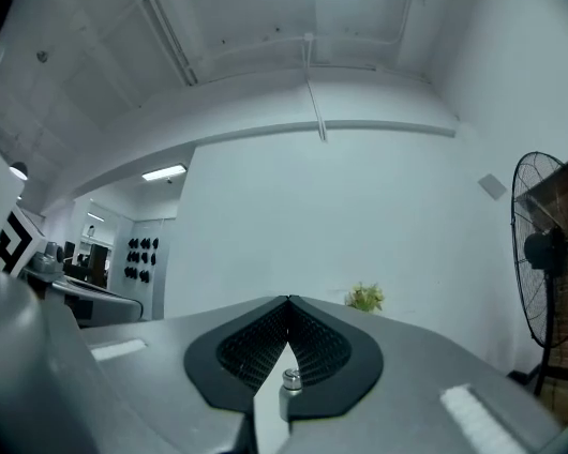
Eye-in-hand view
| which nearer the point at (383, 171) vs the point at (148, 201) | the point at (383, 171) |
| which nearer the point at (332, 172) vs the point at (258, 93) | the point at (332, 172) |
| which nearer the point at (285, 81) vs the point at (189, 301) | the point at (189, 301) |
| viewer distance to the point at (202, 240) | 0.89 metres |
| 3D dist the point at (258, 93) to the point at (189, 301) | 1.72 metres |
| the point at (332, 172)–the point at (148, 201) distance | 4.36 metres |
